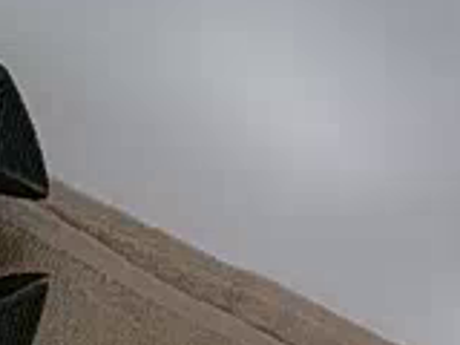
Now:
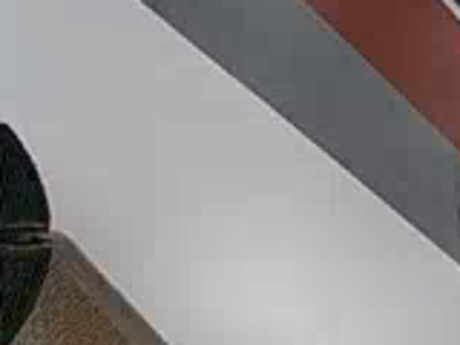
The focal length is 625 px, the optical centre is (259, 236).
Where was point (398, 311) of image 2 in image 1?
out of view
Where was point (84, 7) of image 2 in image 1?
out of view
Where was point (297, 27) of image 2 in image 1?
out of view
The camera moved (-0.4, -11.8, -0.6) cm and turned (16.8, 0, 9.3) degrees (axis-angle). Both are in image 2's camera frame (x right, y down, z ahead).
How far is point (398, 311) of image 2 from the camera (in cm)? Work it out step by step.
Same point in image 1: out of view, so can't triangulate
Depth by eye ≈ 42.2 cm
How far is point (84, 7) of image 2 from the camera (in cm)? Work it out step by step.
Same point in image 1: out of view, so can't triangulate
Depth by eye ≈ 34.0 cm
